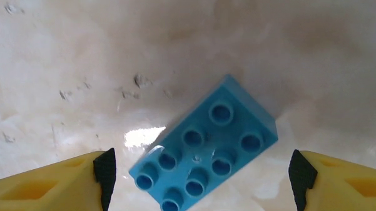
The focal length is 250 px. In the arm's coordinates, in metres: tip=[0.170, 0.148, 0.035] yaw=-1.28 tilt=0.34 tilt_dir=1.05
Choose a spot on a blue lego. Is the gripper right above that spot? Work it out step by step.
Blue lego: at (206, 146)
Going straight down, the gripper lands at: (206, 151)
Error right in the image ≈ -0.001 m
Error up in the image ≈ 0.001 m
Image right, in the arm's axes = (cos(yaw), sin(yaw)) = (cos(-1.28), sin(-1.28)) = (0.287, -0.958)
Image up, in the arm's axes = (-sin(yaw), cos(yaw)) = (0.958, 0.287)
Move = error right × image right + error up × image up = -0.001 × (0.287, -0.958) + 0.001 × (0.958, 0.287) = (0.001, 0.001) m
Target = tip + move = (0.170, 0.148) + (0.001, 0.001) = (0.171, 0.149) m
Distance to move = √(0.001² + 0.001²) = 0.001 m
Lined up (within 0.02 m)? 0.001 < 0.02, so yes
